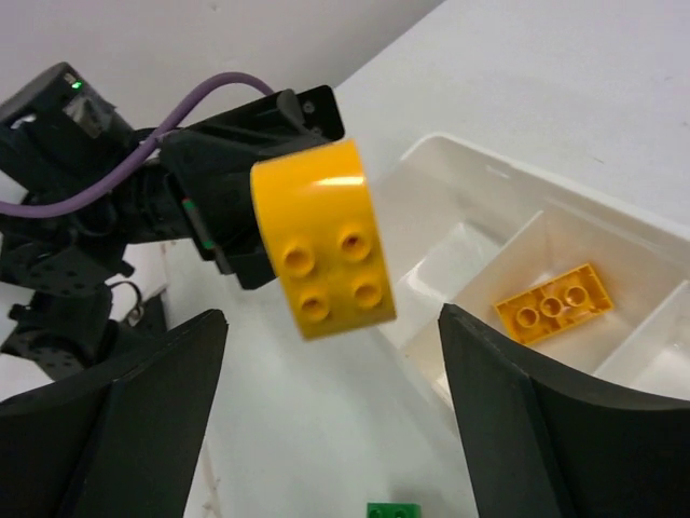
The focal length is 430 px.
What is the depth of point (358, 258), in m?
0.114
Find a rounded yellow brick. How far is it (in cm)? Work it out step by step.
Pixel: (323, 243)
Edge pixels: (299, 154), (346, 330)
Size in the image = sqrt((346 - 299)^2 + (330 - 154)^2) = 182 px
Real size: about 5.2 cm
Distance from the camera = focal length * real size / size in the image = 430 * 5.2 / 182 = 12.3 cm
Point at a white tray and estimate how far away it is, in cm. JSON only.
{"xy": [506, 164], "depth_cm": 27.0}
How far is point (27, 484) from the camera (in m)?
0.059
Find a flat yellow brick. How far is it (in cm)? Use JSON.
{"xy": [553, 307], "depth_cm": 27.3}
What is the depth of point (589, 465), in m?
0.058
